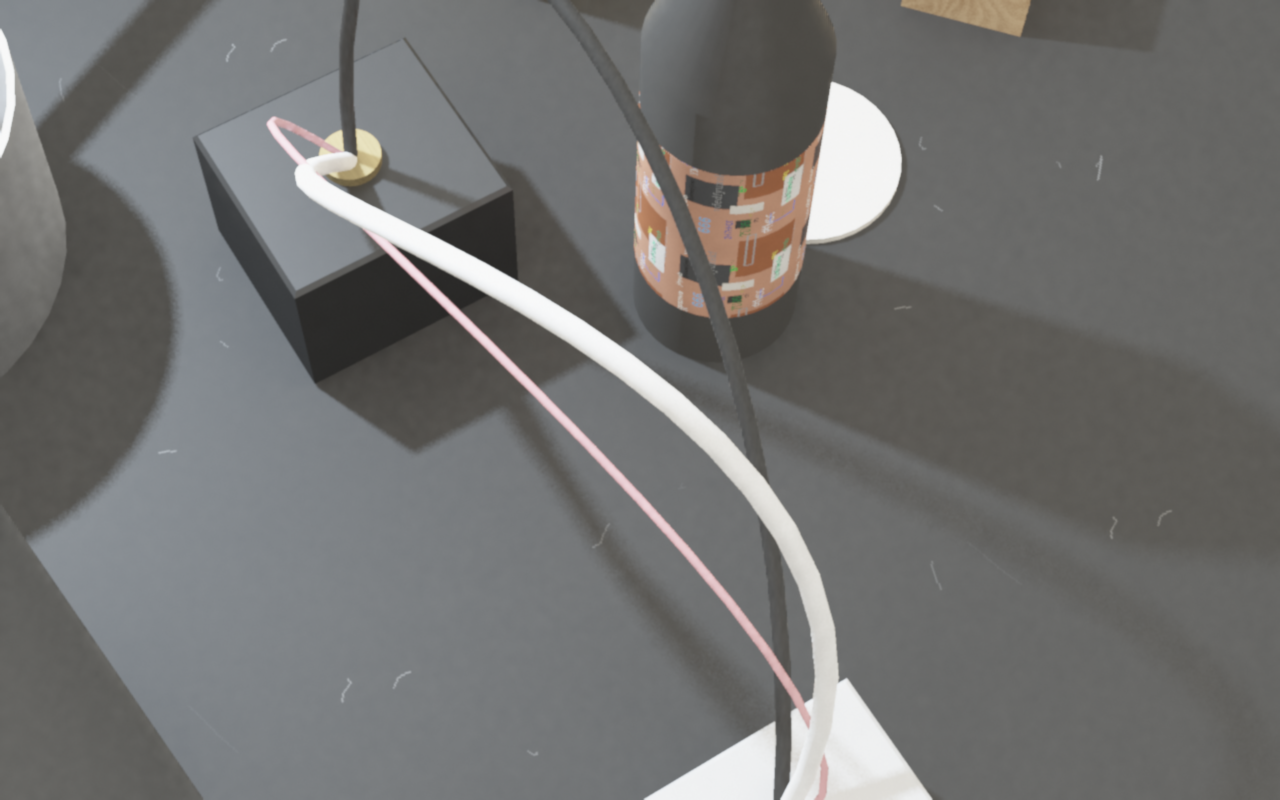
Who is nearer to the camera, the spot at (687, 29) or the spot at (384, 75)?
spot at (687, 29)
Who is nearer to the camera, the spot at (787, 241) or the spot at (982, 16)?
spot at (787, 241)
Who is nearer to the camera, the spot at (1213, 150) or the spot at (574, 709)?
spot at (574, 709)
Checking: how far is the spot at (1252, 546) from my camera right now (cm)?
94.2
